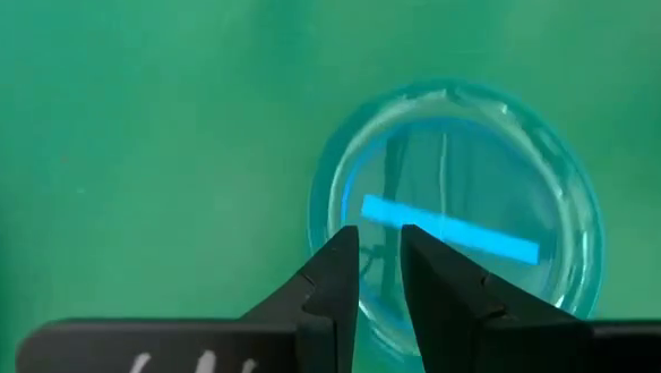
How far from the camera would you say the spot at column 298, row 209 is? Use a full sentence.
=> From where the picture was taken, the spot at column 298, row 209 is about 18.6 cm away.
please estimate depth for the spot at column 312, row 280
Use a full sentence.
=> The spot at column 312, row 280 sits 7.1 cm from the camera.
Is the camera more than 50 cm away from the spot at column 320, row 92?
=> Nope
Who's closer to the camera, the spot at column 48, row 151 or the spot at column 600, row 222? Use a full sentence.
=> Comparing the spot at column 48, row 151 with the spot at column 600, row 222, the nearer to the camera is the spot at column 48, row 151.
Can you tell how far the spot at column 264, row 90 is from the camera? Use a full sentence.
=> In camera coordinates, the spot at column 264, row 90 has a depth of 20.2 cm.
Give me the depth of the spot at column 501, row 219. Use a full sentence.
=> The photo places the spot at column 501, row 219 at a depth of 20.2 cm.
